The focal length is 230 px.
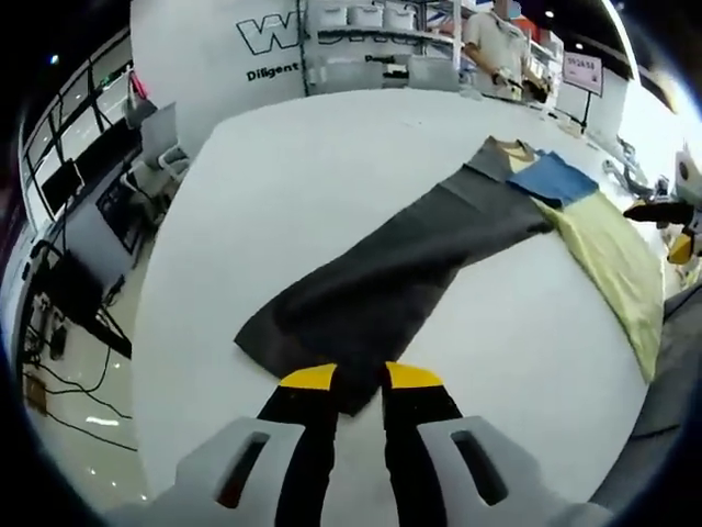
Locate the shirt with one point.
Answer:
(609,247)

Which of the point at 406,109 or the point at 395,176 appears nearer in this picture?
the point at 395,176

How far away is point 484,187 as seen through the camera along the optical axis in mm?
244

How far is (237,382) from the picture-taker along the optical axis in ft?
0.398

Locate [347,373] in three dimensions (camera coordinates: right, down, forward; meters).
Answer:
(-0.005, 0.063, 0.123)

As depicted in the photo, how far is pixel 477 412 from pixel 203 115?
270.4 cm

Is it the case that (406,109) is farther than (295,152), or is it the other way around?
(406,109)

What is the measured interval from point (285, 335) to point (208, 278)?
0.323 ft

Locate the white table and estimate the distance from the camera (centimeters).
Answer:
[274, 176], 28.4 centimeters

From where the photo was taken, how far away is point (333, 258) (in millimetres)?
185

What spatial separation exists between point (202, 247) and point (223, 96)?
2464 millimetres

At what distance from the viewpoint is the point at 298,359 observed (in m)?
0.130

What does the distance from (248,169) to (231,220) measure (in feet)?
0.426

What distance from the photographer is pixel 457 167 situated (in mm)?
282

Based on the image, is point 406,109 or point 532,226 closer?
point 532,226

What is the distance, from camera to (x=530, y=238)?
0.192m

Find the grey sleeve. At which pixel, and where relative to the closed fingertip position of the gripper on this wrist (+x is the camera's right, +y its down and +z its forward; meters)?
(384,286), offset (0.022, -0.035, 0.036)

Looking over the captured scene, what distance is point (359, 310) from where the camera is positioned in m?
0.150

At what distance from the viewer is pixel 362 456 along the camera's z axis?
0.310 feet

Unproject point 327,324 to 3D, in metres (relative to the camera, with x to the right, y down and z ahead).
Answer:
(-0.019, 0.039, 0.145)

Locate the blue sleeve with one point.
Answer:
(554, 176)
